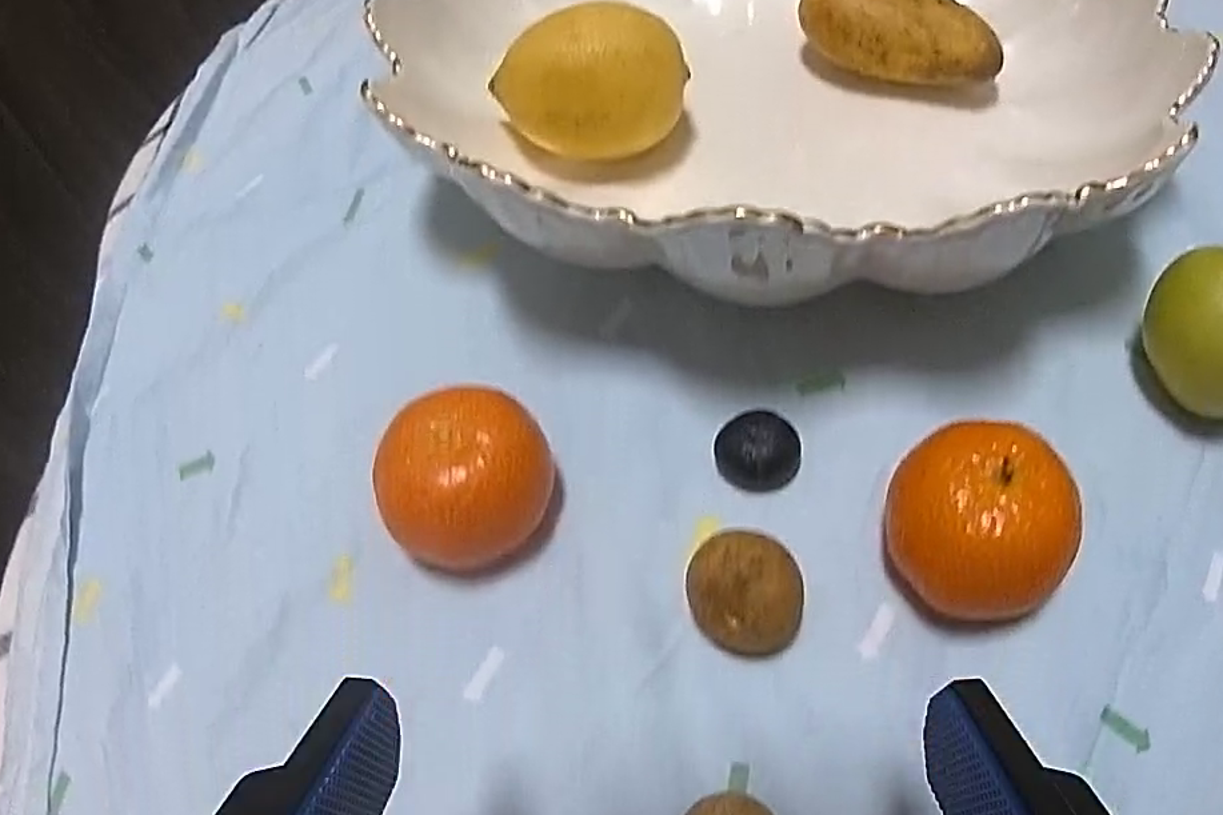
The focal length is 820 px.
How much is the width of the blueberry? Roughly is fine. -> 2 centimetres.
Which of the two, the white scalloped bowl or the blueberry, is further from the camera? -> The white scalloped bowl.
Distance between the lemon located at <592, 80> and the blueberry located at <755, 448> please
Roughly is fine. -> 12 centimetres.
